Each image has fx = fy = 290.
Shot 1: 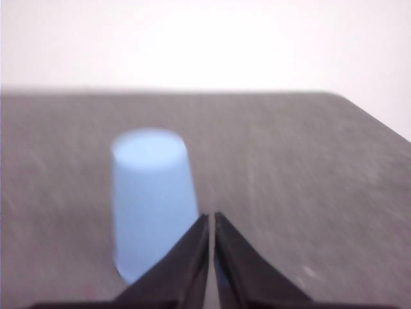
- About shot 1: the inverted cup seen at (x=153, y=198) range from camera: 8.5 inches.
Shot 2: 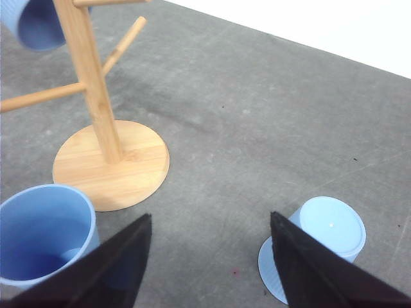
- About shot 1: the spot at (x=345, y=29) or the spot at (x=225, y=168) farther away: The spot at (x=345, y=29).
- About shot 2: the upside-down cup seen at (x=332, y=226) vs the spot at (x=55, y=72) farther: The spot at (x=55, y=72).
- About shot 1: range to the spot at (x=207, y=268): 4.2 inches.
